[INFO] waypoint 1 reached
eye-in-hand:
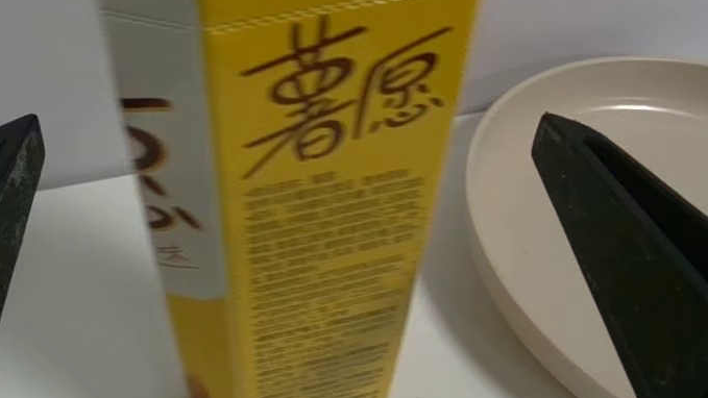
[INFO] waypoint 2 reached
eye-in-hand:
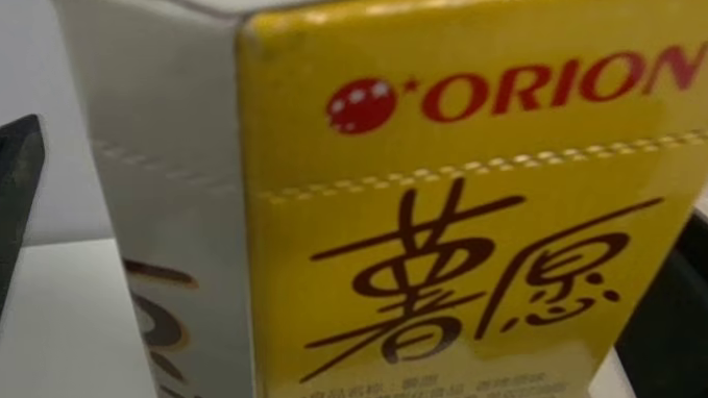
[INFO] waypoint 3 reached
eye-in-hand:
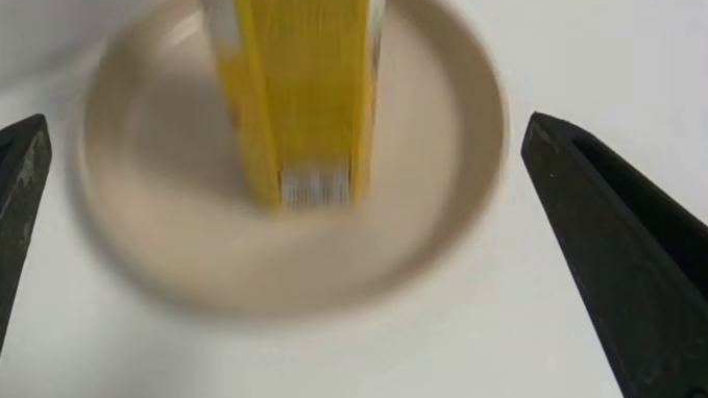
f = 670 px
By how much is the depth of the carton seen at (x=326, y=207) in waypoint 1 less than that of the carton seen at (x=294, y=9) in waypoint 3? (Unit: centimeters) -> 8.8 centimeters
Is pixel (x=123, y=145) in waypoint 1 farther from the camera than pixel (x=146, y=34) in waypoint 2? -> yes
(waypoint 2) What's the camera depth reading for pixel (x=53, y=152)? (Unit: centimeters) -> 25.8 centimeters
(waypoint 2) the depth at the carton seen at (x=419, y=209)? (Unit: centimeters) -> 5.7 centimeters
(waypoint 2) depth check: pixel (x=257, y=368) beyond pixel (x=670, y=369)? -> no
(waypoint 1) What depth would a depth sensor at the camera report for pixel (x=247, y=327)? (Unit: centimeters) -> 13.9 centimeters
